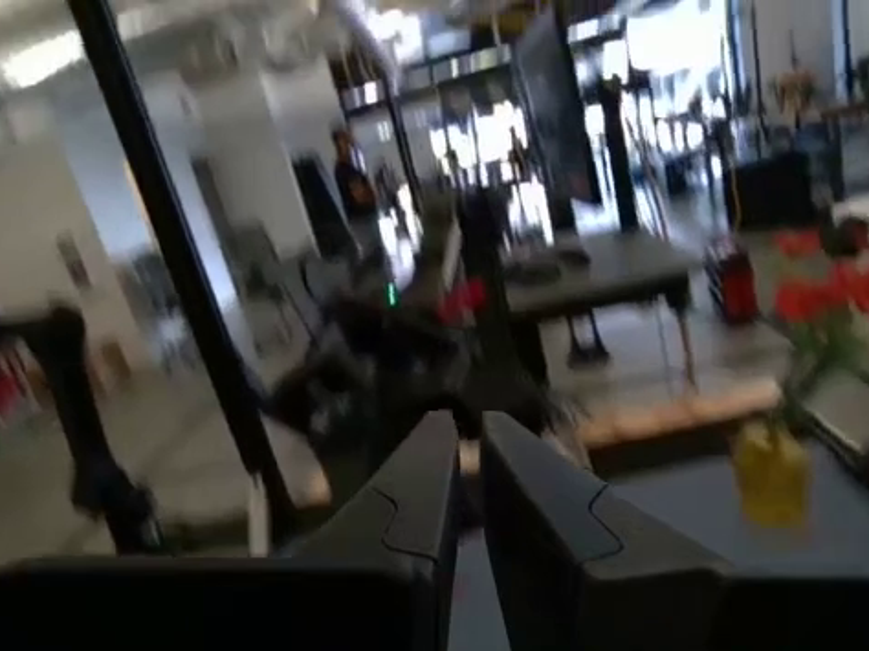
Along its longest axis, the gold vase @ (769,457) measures 0.11 meters.
